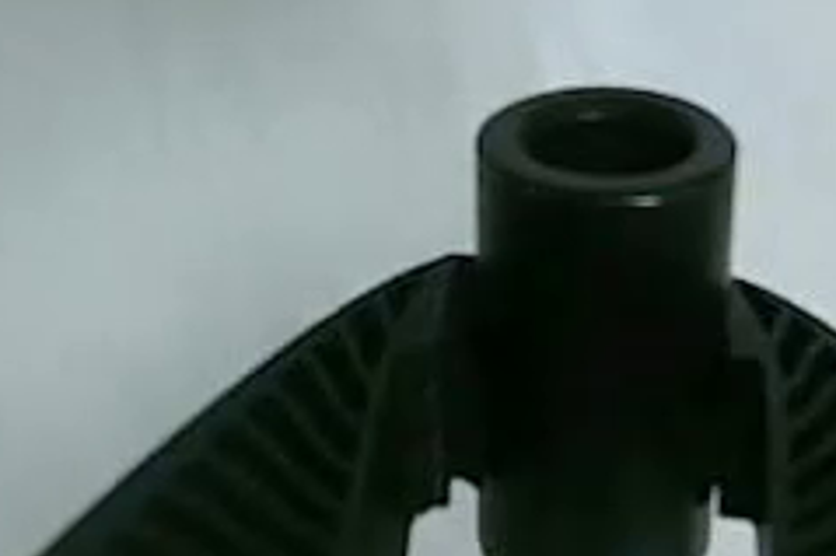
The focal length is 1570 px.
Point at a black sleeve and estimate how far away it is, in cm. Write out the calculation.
Pixel: (603, 393)
Edges: (459, 349), (760, 349)
Apparent size = 760 − 459 = 301 px
True size ≈ 2.5 cm
Distance = focal length × true size / apparent size = 1570 × 2.5 / 301 = 13.0 cm
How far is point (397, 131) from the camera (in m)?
0.19
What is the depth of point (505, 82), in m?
0.19
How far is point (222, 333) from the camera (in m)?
0.19
